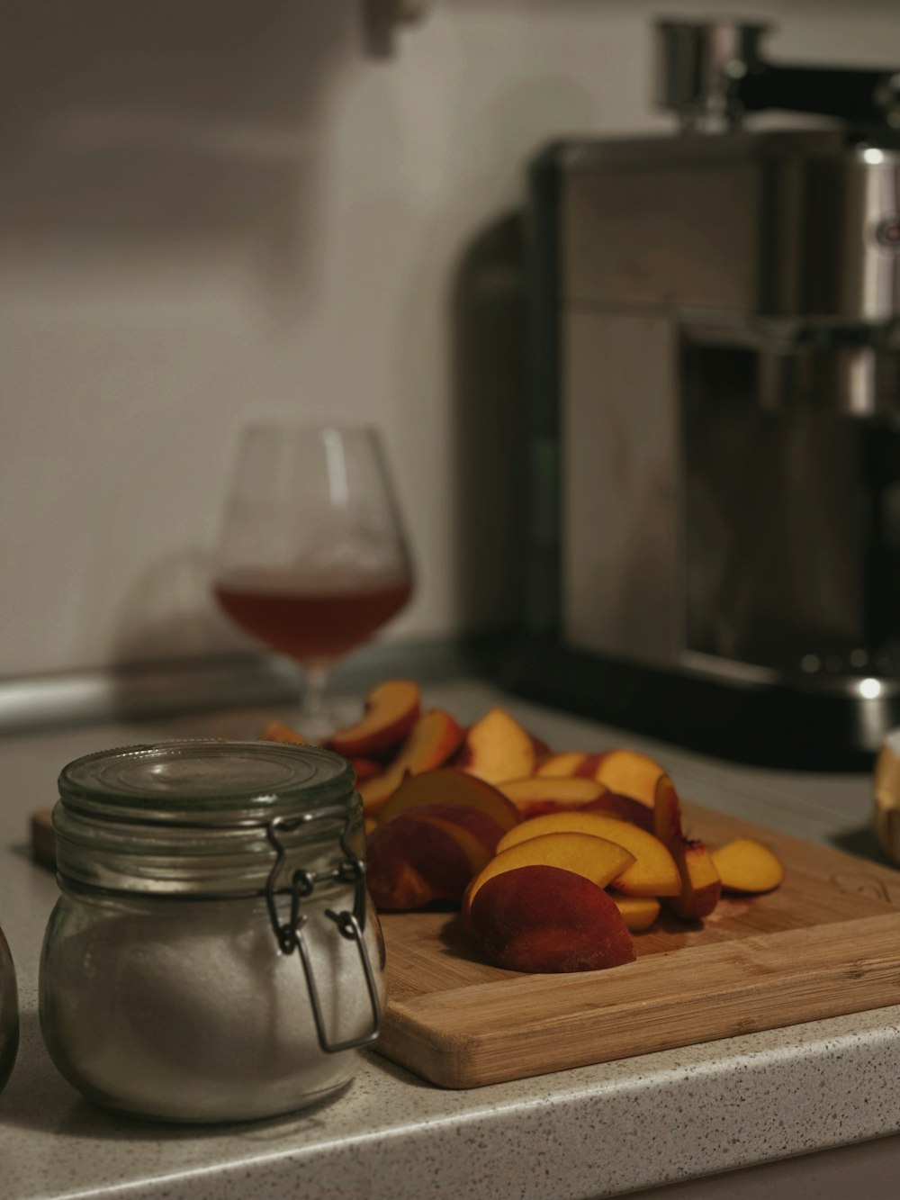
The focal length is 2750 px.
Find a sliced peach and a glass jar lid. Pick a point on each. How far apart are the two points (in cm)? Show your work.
Sliced peach: pixel (617, 831), depth ≈ 101.6 cm
Glass jar lid: pixel (202, 815), depth ≈ 83.3 cm
Difference across the image ≈ 13.8 cm
Depth difference = 101.6 − 83.3 = 18.3 cm
Total distance = √(difference across the image² + depth difference²) = √(13.8² + 18.3²) = 22.9 cm
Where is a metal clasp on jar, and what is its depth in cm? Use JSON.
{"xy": [340, 918], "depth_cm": 84.8}
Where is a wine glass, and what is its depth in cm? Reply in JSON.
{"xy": [312, 550], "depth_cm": 140.2}
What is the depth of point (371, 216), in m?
1.53
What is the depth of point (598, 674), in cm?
145.3
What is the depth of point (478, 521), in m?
1.60
